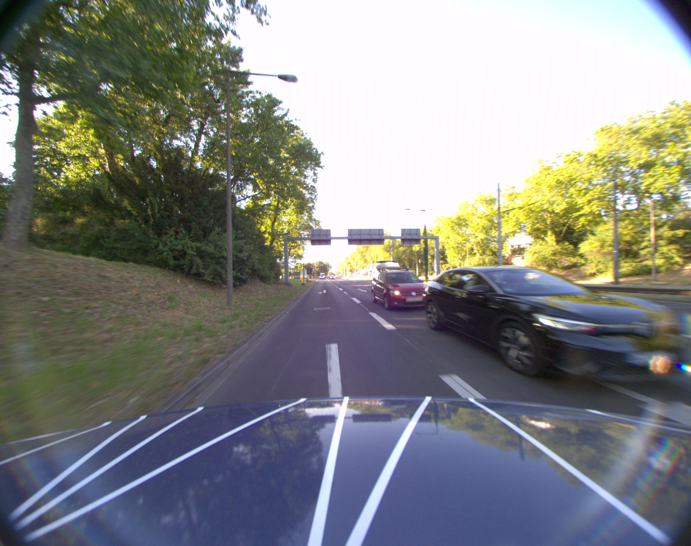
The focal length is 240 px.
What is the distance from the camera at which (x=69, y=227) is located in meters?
11.6

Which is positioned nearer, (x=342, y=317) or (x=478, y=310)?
(x=478, y=310)

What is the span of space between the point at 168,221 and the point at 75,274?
6.78m

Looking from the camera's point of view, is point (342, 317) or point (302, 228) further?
point (302, 228)

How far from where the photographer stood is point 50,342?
4.39 m

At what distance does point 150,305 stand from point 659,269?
47.7 m

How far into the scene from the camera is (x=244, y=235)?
47.5ft

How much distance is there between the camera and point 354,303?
43.2 feet

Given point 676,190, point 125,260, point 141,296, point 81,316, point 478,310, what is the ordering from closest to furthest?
point 478,310, point 81,316, point 141,296, point 125,260, point 676,190

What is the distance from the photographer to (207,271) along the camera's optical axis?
1344 cm

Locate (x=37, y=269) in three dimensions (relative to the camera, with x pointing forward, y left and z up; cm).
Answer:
(625, 798, 17)

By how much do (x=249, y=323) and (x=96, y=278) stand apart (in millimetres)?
4753

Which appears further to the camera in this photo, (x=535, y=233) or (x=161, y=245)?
(x=535, y=233)

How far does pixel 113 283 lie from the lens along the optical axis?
24.5 ft

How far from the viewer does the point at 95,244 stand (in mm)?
10792

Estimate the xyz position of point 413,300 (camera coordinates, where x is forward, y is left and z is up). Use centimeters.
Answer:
(906, -247, -93)

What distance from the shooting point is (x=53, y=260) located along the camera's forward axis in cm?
720

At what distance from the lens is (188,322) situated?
7386 mm

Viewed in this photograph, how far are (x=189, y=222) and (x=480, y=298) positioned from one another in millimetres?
13971

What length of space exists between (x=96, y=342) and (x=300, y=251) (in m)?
45.8

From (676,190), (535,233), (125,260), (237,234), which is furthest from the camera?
(535,233)

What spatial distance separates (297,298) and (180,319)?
8909mm

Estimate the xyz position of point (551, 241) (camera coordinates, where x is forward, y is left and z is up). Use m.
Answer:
(42.79, -36.06, 6.09)
